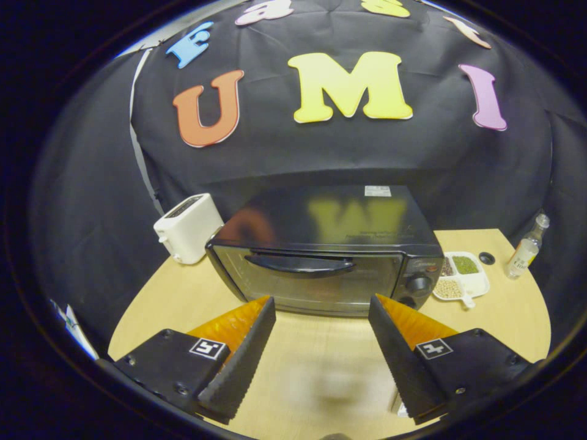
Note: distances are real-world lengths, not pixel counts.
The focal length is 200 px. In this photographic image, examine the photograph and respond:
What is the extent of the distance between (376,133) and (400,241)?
0.44m

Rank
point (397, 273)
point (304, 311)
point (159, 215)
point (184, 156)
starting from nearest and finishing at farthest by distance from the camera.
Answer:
point (397, 273) < point (304, 311) < point (184, 156) < point (159, 215)

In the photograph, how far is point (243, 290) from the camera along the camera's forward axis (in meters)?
0.34

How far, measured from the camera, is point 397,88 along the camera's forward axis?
0.39 meters

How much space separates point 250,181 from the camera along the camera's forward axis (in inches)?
25.94

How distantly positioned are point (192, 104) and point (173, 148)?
222 millimetres

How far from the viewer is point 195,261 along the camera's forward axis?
547 millimetres

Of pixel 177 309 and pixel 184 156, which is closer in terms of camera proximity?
pixel 177 309

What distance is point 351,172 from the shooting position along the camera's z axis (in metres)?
0.56

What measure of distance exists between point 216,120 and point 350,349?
81.3cm

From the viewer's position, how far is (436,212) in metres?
0.54

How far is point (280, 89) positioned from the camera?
48.4cm

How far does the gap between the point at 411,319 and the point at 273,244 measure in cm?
19.5

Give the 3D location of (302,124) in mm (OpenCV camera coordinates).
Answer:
(18, -330, 533)

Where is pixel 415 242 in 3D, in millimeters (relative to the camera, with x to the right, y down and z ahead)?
(144, 32, 202)

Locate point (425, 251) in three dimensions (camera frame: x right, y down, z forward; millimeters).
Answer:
(150, 42, 187)

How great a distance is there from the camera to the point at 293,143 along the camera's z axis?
0.57 meters

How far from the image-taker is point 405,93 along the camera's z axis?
0.39m

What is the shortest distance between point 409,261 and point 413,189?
0.45 metres

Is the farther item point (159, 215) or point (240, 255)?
point (159, 215)

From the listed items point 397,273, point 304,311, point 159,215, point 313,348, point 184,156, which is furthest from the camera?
point 159,215

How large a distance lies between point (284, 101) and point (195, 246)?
57.0 centimetres
